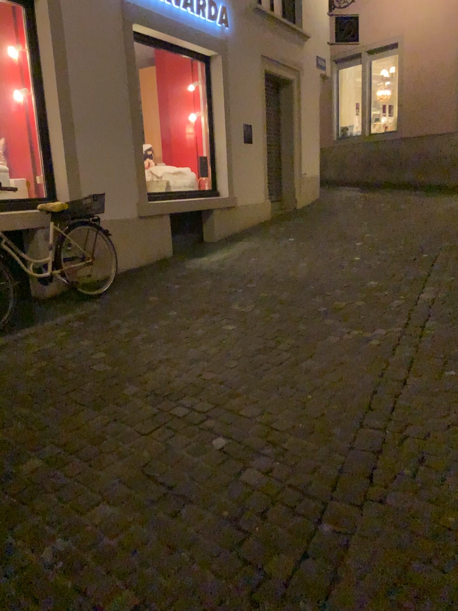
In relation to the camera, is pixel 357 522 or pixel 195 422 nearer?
pixel 357 522

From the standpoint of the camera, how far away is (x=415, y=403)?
8.55 feet

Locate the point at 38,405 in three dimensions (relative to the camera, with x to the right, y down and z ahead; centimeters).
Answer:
(-105, 59, 279)

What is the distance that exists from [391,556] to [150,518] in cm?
88

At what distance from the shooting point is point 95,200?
191 inches

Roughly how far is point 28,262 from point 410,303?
10.4 ft

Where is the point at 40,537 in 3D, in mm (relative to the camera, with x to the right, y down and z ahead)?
(-699, 888, 1885)

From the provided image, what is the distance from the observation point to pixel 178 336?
12.0ft

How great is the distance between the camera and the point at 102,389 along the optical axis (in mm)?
2939

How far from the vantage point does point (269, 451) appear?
91.3 inches

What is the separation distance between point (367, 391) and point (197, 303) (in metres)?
1.96

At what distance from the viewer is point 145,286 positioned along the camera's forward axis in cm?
498

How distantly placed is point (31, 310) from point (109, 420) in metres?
2.04

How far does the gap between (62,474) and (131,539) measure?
1.76ft

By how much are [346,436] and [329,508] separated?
1.64ft

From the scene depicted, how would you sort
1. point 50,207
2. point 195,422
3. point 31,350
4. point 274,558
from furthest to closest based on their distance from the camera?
point 50,207
point 31,350
point 195,422
point 274,558

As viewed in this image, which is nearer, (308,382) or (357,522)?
(357,522)

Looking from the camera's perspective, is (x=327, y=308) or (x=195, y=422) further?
(x=327, y=308)

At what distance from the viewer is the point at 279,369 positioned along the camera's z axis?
3.09 m

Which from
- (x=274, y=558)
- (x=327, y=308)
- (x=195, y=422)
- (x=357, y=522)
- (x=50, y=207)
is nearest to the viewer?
(x=274, y=558)

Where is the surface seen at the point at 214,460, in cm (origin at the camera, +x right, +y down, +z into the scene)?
(-6, 73, 227)

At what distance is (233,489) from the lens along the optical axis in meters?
2.08

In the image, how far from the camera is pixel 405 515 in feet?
6.11
